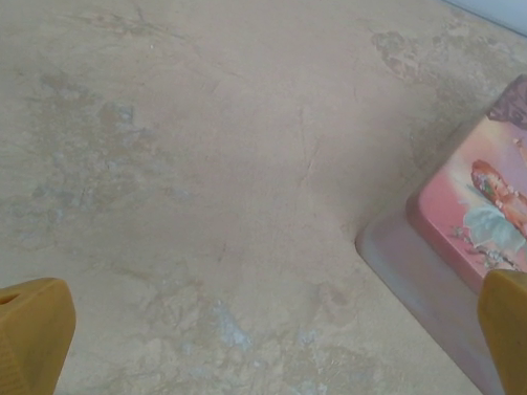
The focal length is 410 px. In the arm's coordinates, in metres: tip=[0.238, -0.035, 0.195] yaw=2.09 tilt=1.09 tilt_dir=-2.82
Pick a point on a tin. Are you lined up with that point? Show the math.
Tin: at (524, 198)
Where the gripper would land if it went straight down: (158, 368)
Error right in the picture ≈ 0.238 m
Error up in the picture ≈ 0.112 m
Picture right, in the arm's axes = (cos(yaw), sin(yaw)) = (cos(2.09), sin(2.09)) = (-0.496, 0.868)
Picture up, in the arm's axes = (-sin(yaw), cos(yaw)) = (-0.868, -0.496)
Move = error right × picture right + error up × picture up = 0.238 × (-0.496, 0.868) + 0.112 × (-0.868, -0.496) = (-0.215, 0.151) m
Target = tip + move = (0.238, -0.035) + (-0.215, 0.151) = (0.023, 0.116) m
Length of the move = √((-0.215)² + 0.151²) = 0.263 m
Lined up (within 0.02 m)? 0.263 ≥ 0.02, so no
